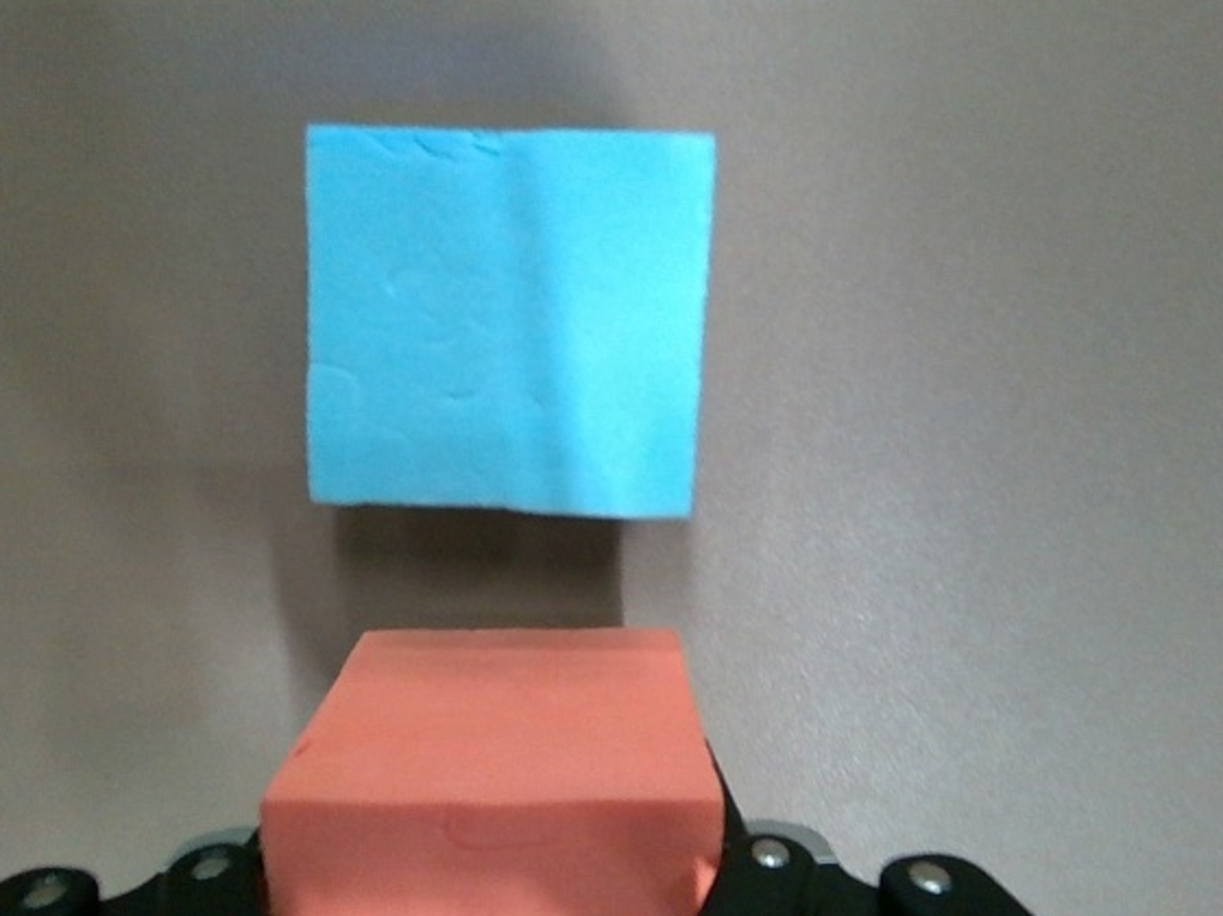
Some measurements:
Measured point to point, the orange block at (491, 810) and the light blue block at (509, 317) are 7.0 cm apart.
